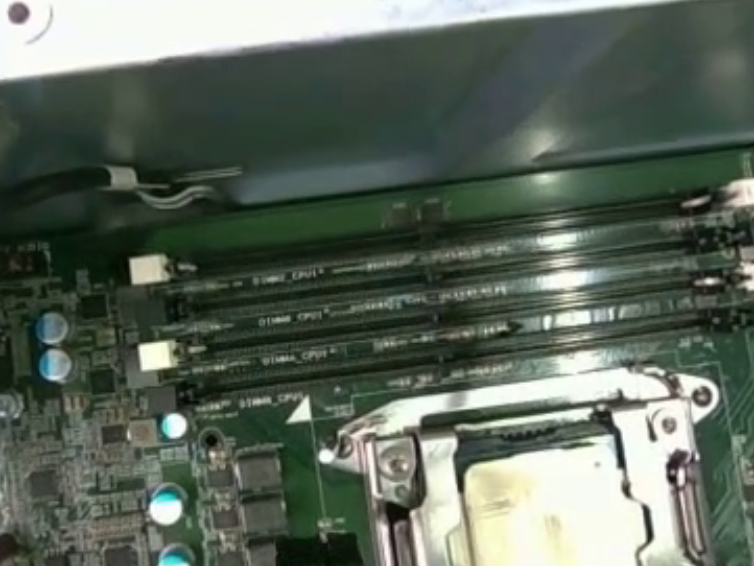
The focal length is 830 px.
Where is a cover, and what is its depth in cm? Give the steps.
Position in the image: (420, 521)
Opposite edges: (375, 548), (702, 500)
Span in pixels = sqrt((702 - 375)**2 + (548 - 500)**2) = 331 px
Actual span ~ 8.2 cm
Distance from the camera = focal length * actual span / span in pixels = 830 * 8.2 / 331 = 20.6 cm
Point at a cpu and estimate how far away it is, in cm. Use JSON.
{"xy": [548, 544], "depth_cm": 20.0}
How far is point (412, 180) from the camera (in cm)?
20.5
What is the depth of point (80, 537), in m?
0.20
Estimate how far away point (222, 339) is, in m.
0.21
